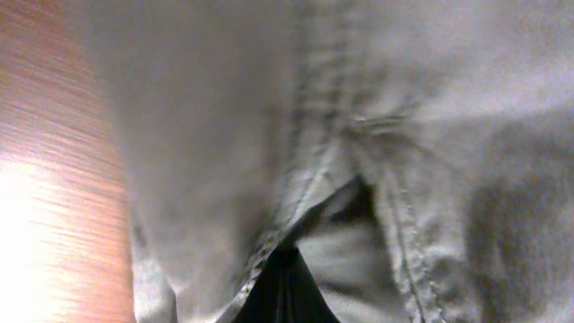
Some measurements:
- measured depth of the surface at (84, 266): 0.100 metres.
- the surface at (70, 248) distance from viewpoint: 0.096 metres.
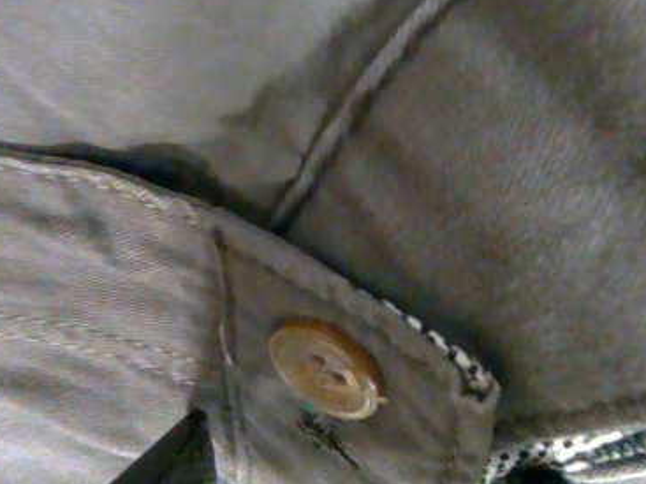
- measured depth of the surface at (219, 330): 0.077 metres.
- the surface at (205, 389) distance from viewpoint: 0.087 metres.
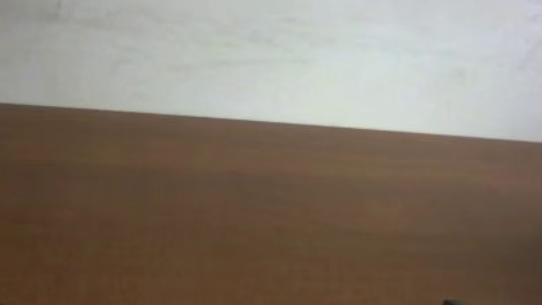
- measured depth of the surface at (106, 65): 0.565 metres.
- the surface at (470, 89) distance from viewpoint: 0.678 metres.
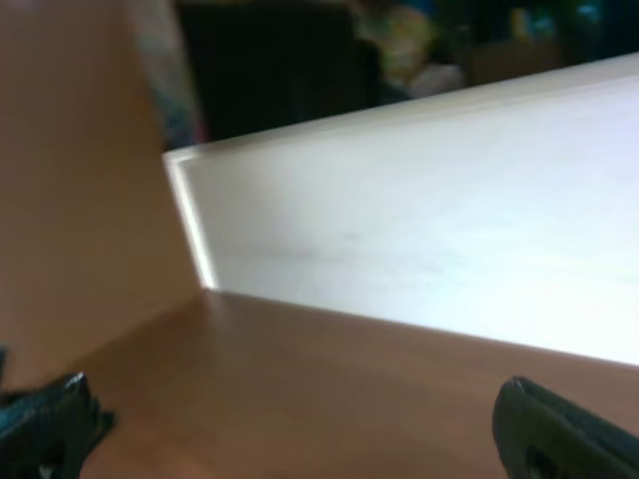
- measured depth of the surface at (91, 367): 0.878 metres.
- the surface at (11, 457) distance from viewpoint: 0.065 metres.
